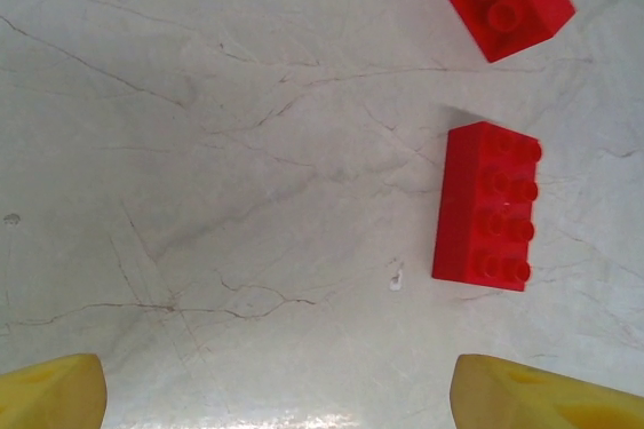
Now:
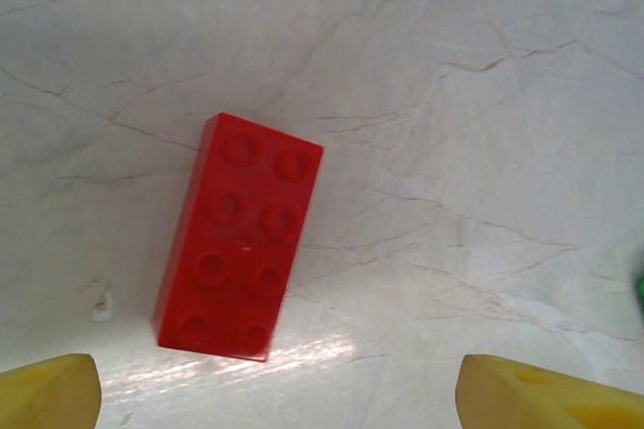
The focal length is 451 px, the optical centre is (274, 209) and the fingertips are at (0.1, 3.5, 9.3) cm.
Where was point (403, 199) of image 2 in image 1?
[573, 239]
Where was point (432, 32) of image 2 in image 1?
[595, 126]
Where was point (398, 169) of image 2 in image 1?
[571, 217]
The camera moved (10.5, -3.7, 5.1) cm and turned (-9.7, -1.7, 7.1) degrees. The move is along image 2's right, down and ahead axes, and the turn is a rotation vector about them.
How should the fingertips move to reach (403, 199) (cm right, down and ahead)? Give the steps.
Same point in image 1: (573, 239)
Lens distortion: small
With the camera's turn undone = (573, 239) rotated by (9.7, 1.7, -7.1) degrees = (593, 123)
Parallax in x = 593 - 403 = 190 px
Pixels from centre = 593 - 274 = 319 px
Depth = (focal length * move right - pixels from centre * move ahead) / parallax = (451 * 10.5 - 319 * 5.1) / 190 = (4735.5 - 1626.9) / 190 = 3108.6 / 190 = 16.4 cm
Right of the camera = (x - centre x) * depth / focal length = (403 - 274) * 16.4 / 451 = 4.7 cm
Down from the camera = (y - centre y) * depth / focal length = (199 - 209) * 16.4 / 451 = -0.4 cm
From the fingertips = (right, down, depth) - fingertips = (4.7, -0.4, 16.4) - (0.1, 3.5, 9.3) = (4.6, -3.9, 7.1) cm
If I closed now, would that point be between the fingertips? no
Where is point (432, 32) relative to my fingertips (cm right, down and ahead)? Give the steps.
Same point in image 1: (595, 126)
Lens distortion: small
With the camera's turn undone = (595, 126) rotated by (9.7, 1.7, -7.1) degrees = (616, -3)
Parallax in x = 616 - 432 = 184 px
Pixels from centre = 616 - 274 = 342 px
Depth = (focal length * move right - pixels from centre * move ahead) / parallax = (451 * 10.5 - 342 * 5.1) / 184 = (4735.5 - 1744.2) / 184 = 2991.3 / 184 = 16.3 cm
Right of the camera = (x - centre x) * depth / focal length = (432 - 274) * 16.3 / 451 = 5.7 cm
Down from the camera = (y - centre y) * depth / focal length = (32 - 209) * 16.3 / 451 = -6.4 cm
From the fingertips = (right, down, depth) - fingertips = (5.7, -6.4, 16.3) - (0.1, 3.5, 9.3) = (5.6, -9.9, 7.0) cm
If I closed now, would that point be between the fingertips? no
